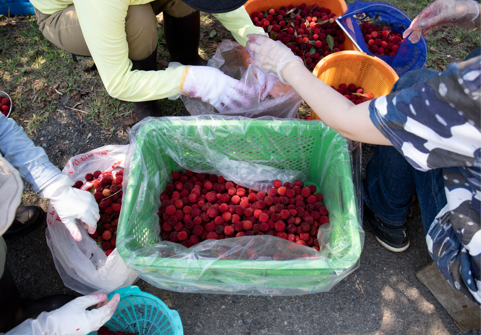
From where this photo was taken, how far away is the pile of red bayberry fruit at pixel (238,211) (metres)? 0.934 metres
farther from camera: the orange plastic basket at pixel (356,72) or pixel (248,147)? the orange plastic basket at pixel (356,72)
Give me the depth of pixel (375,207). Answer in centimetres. 100.9 centimetres
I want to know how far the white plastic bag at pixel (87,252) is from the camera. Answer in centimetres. 89.7 centimetres
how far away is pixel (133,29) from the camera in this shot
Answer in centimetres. 96.3 centimetres
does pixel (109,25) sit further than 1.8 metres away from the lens no
